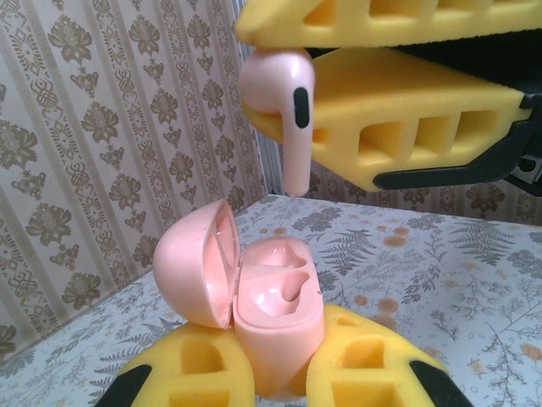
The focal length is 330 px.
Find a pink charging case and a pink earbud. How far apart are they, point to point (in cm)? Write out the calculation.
Pink charging case: at (279, 297), depth ≈ 7.9 cm
Pink earbud: at (289, 93), depth ≈ 6.4 cm
Offset across the image ≈ 4.4 cm
Depth offset = 7.9 - 6.4 = 1.5 cm
Straight-line distance = √(offset across the image² + depth offset²) = √(4.4² + 1.5²) = 4.6 cm
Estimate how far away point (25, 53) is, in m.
0.496
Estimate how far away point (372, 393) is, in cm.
5.7
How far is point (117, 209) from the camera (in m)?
0.635
